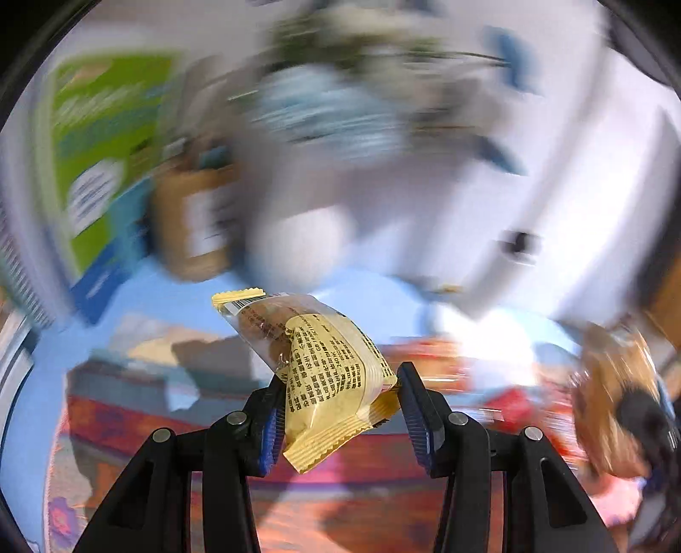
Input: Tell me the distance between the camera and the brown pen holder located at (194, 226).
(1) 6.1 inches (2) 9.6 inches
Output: (2) 9.6 inches
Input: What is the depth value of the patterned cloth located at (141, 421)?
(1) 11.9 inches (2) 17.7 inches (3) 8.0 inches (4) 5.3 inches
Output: (4) 5.3 inches
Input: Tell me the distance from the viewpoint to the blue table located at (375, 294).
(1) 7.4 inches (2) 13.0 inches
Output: (2) 13.0 inches
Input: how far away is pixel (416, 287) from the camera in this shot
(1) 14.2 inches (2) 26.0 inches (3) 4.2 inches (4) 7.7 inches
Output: (1) 14.2 inches
